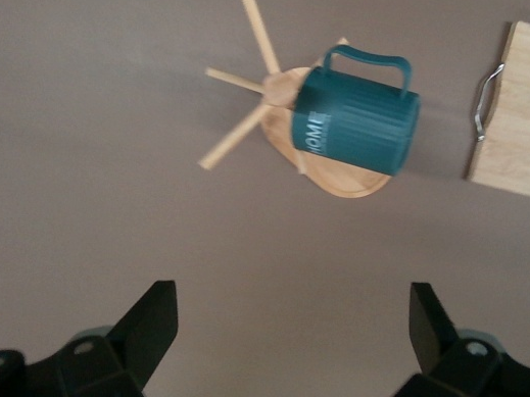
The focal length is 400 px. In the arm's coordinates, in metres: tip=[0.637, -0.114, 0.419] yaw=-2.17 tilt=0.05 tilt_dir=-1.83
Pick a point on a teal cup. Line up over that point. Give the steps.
Teal cup: pixel (353, 120)
Where the gripper would land: (297, 178)
Gap right in the image ≈ 0.049 m
Gap up in the image ≈ 0.079 m
Image right, in the arm's axes = (cos(yaw), sin(yaw)) = (cos(-2.17), sin(-2.17)) = (-0.564, -0.826)
Image up, in the arm's axes = (-sin(yaw), cos(yaw)) = (0.826, -0.564)
Move = gap right × image right + gap up × image up = 0.049 × (-0.564, -0.826) + 0.079 × (0.826, -0.564) = (0.038, -0.085) m
Target = tip + move = (0.637, -0.114) + (0.038, -0.085) = (0.675, -0.199) m
Length of the move = √(0.038² + (-0.085)²) = 0.093 m
Lined up before the move (within 0.02 m)? 0.093 ≥ 0.02, so no
